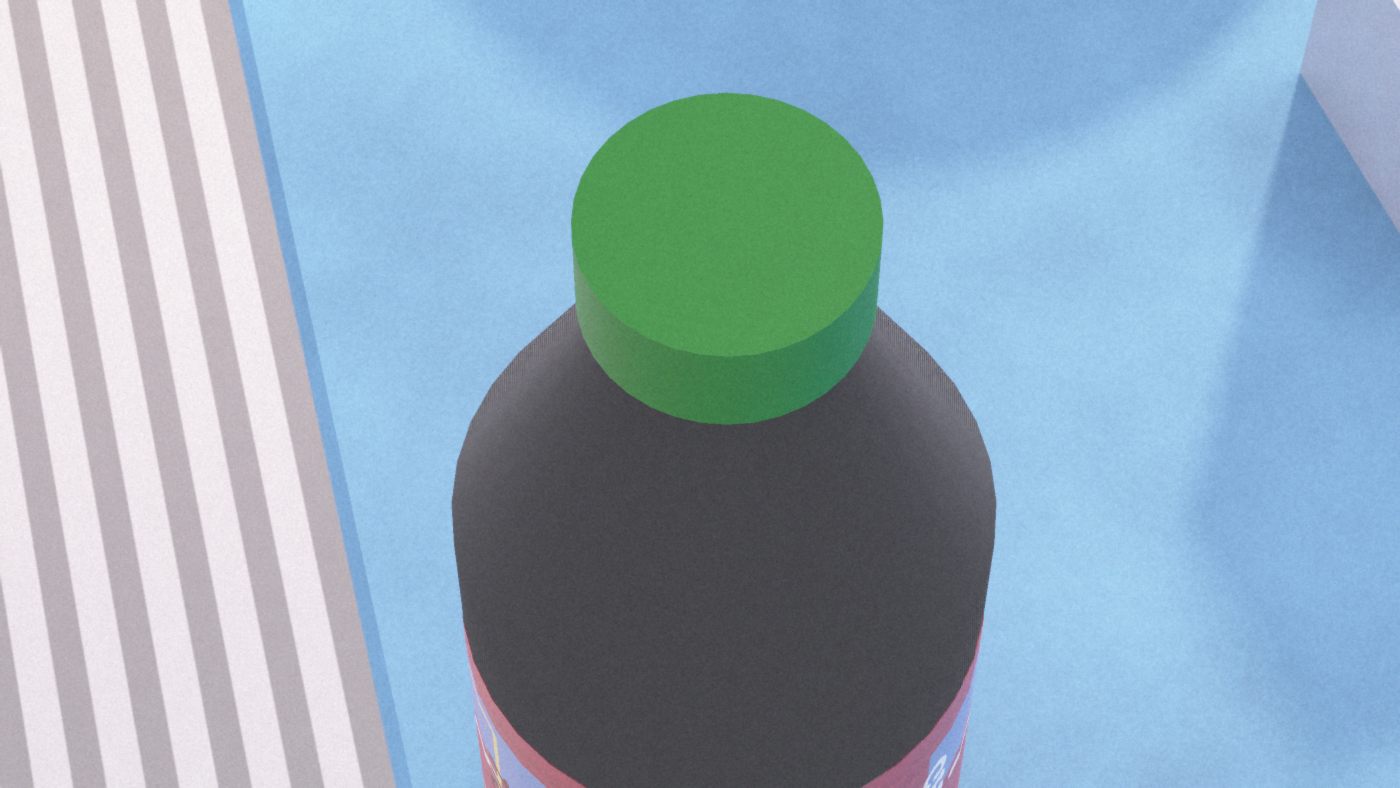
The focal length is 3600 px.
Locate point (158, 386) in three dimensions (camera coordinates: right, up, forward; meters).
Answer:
(-0.202, 0.003, 1.345)

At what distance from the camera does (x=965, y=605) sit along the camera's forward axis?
0.387 m

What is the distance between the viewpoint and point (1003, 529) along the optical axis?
54.1 centimetres

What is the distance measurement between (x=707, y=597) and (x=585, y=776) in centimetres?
3.7

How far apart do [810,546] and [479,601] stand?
4.1cm

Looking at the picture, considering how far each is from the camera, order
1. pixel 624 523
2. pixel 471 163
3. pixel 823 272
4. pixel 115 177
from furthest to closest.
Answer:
1. pixel 115 177
2. pixel 471 163
3. pixel 624 523
4. pixel 823 272

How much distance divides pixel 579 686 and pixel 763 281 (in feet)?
0.195

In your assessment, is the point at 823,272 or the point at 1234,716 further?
the point at 1234,716

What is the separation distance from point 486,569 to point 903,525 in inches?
1.80

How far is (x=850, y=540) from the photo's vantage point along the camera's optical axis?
1.209ft

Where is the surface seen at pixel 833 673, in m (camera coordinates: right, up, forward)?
(0.014, -0.029, 0.377)

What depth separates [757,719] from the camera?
14.86 inches

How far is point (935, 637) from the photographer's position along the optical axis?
0.384 m

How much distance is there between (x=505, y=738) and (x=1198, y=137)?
8.34 inches

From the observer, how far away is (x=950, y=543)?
38.2 cm

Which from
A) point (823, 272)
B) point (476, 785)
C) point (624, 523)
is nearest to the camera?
point (823, 272)

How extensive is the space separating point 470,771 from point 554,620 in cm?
14.7

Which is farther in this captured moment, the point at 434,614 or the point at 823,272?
the point at 434,614

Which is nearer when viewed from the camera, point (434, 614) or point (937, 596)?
point (937, 596)

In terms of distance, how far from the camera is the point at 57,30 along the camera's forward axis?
56.16 inches

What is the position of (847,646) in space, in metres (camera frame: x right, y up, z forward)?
(0.015, -0.026, 0.375)

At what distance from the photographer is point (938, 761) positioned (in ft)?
1.359

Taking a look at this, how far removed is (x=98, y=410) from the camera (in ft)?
4.397
